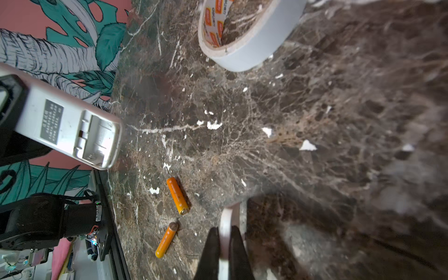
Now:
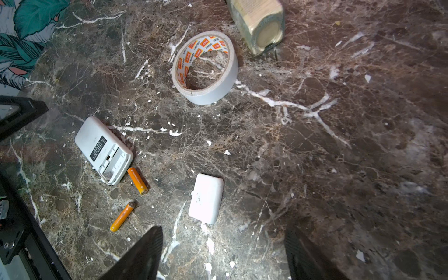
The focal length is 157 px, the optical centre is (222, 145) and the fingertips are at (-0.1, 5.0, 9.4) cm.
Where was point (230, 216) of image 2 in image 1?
out of view
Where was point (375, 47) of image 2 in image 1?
out of view
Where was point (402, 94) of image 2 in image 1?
out of view
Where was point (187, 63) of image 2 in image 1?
[220, 15]
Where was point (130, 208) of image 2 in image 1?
[172, 232]
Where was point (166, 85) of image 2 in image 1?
[198, 62]
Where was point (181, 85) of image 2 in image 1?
[212, 47]
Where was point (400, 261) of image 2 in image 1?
out of view
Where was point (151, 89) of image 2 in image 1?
[184, 74]
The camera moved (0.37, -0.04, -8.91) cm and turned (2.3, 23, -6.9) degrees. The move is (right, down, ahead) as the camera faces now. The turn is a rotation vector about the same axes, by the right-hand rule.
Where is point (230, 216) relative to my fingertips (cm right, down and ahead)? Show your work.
Match in image 1: out of view, so can't triangulate
Estimated depth ≈ 17.6 cm
Right of the camera ≈ 0.9 cm
Down from the camera ≈ 7.5 cm
Offset = (right, down, depth) - fingertips = (0.9, 7.5, 17.6) - (-0.1, 5.0, 9.4) = (1.0, 2.5, 8.2) cm
If I closed now, would that point be between the fingertips? no
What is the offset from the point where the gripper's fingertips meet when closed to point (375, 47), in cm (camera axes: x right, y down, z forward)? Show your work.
Match in image 1: out of view, so can't triangulate
Estimated depth ≈ 16.4 cm
Right of the camera ≈ 16.1 cm
Down from the camera ≈ -9.6 cm
Offset = (right, down, depth) - fingertips = (16.1, -9.6, 16.4) - (-0.1, 5.0, 9.4) = (16.2, -14.6, 7.0) cm
If I closed now, would that point be between the fingertips? no
